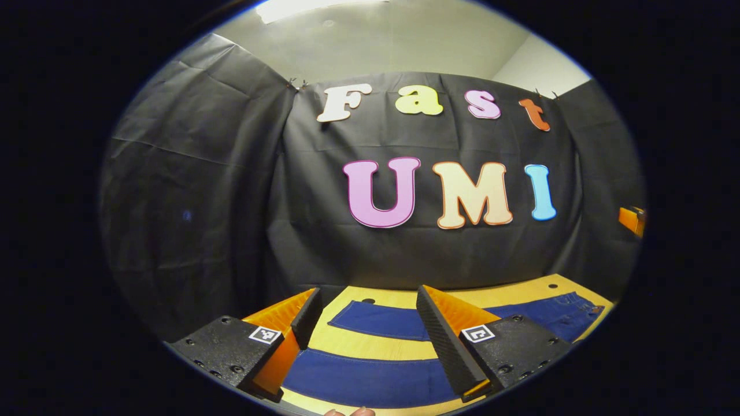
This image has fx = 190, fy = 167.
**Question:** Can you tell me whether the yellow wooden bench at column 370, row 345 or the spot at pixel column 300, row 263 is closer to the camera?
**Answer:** the yellow wooden bench at column 370, row 345

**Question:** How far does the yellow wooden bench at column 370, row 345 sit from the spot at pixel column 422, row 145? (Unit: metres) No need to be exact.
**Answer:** 0.84m

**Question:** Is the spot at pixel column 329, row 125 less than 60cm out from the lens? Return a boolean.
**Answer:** false

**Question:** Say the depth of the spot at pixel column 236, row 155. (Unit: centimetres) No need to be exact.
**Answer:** 60cm

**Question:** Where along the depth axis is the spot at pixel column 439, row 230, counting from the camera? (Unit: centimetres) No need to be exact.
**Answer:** 68cm

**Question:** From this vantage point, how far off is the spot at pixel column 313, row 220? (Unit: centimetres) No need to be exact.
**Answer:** 80cm

